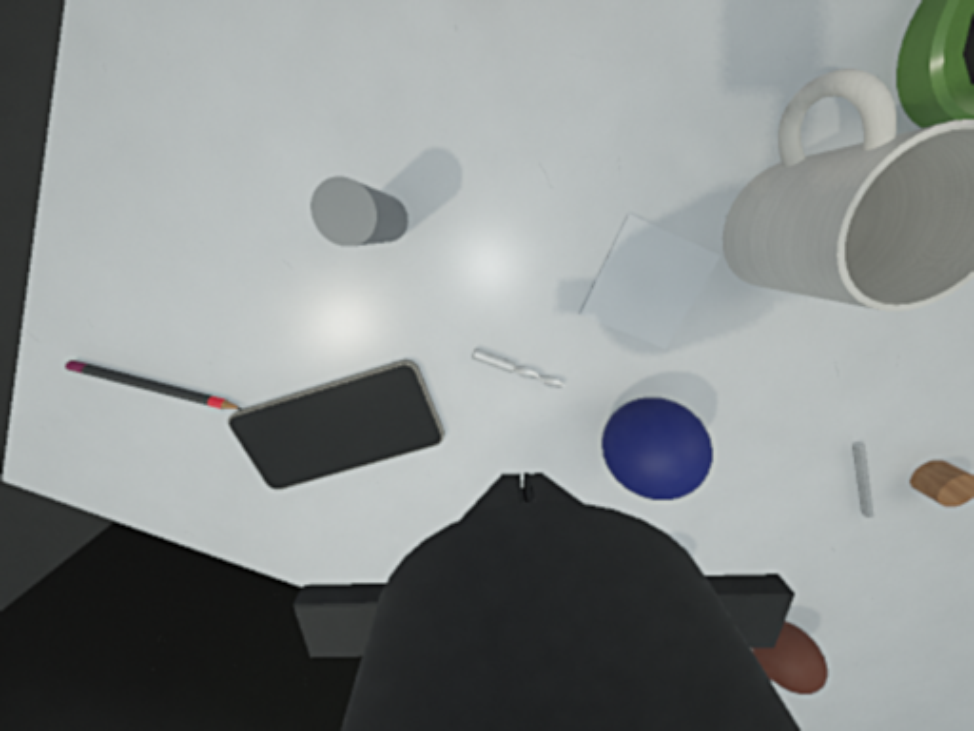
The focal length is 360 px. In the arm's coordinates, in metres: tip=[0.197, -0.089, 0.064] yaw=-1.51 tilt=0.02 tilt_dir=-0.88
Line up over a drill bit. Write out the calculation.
Drill bit: at (512, 368)
Spot straight below the gripper: (501, 362)
Error right in the image: about 0.008 m
Error up in the image: about -0.004 m
Image right, in the arm's axes = (cos(yaw), sin(yaw)) = (cos(-1.51), sin(-1.51)) = (0.061, -0.998)
Image up, in the arm's axes = (-sin(yaw), cos(yaw)) = (0.998, 0.061)
Move = error right * image right + error up * image up = 0.008 * (0.061, -0.998) + (-0.004) * (0.998, 0.061) = (-0.004, -0.008) m
Target = tip + move = (0.197, -0.089) + (-0.004, -0.008) = (0.193, -0.097) m
Distance to move = sqrt((-0.004)^2 + (-0.008)^2) = 0.009 m
Already lined up (within 0.02 m)? 0.009 < 0.02, so yes
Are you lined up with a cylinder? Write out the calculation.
Cylinder: at (356, 214)
Spot straight below the gripper: (501, 362)
Error right in the image: about -0.066 m
Error up in the image: about 0.098 m
Image right, in the arm's axes = (cos(yaw), sin(yaw)) = (cos(-1.51), sin(-1.51)) = (0.061, -0.998)
Image up, in the arm's axes = (-sin(yaw), cos(yaw)) = (0.998, 0.061)
Move = error right * image right + error up * image up = -0.066 * (0.061, -0.998) + 0.098 * (0.998, 0.061) = (0.094, 0.072) m
Target = tip + move = (0.197, -0.089) + (0.094, 0.072) = (0.291, -0.017) m
Distance to move = sqrt(0.094^2 + 0.072^2) = 0.118 m
Lined up (within 0.02 m)? 0.118 >= 0.02, so no
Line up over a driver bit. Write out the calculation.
Driver bit: at (862, 478)
Spot straight below the gripper: (501, 362)
Error right in the image: about 0.300 m
Error up in the image: about -0.117 m
Image right, in the arm's axes = (cos(yaw), sin(yaw)) = (cos(-1.51), sin(-1.51)) = (0.061, -0.998)
Image up, in the arm's axes = (-sin(yaw), cos(yaw)) = (0.998, 0.061)
Move = error right * image right + error up * image up = 0.300 * (0.061, -0.998) + (-0.117) * (0.998, 0.061) = (-0.098, -0.307) m
Target = tip + move = (0.197, -0.089) + (-0.098, -0.307) = (0.099, -0.396) m
Distance to move = sqrt((-0.098)^2 + (-0.307)^2) = 0.322 m
Already lined up (within 0.02 m)? 0.322 >= 0.02, so no
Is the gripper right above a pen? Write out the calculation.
Pen: at (149, 385)
Spot straight below the gripper: (501, 362)
Error right in the image: about -0.254 m
Error up in the image: about -0.006 m
Image right, in the arm's axes = (cos(yaw), sin(yaw)) = (cos(-1.51), sin(-1.51)) = (0.061, -0.998)
Image up, in the arm's axes = (-sin(yaw), cos(yaw)) = (0.998, 0.061)
Move = error right * image right + error up * image up = -0.254 * (0.061, -0.998) + (-0.006) * (0.998, 0.061) = (-0.021, 0.253) m
Target = tip + move = (0.197, -0.089) + (-0.021, 0.253) = (0.176, 0.164) m
Distance to move = sqrt((-0.021)^2 + 0.253^2) = 0.254 m
Lined up (within 0.02 m)? 0.254 >= 0.02, so no
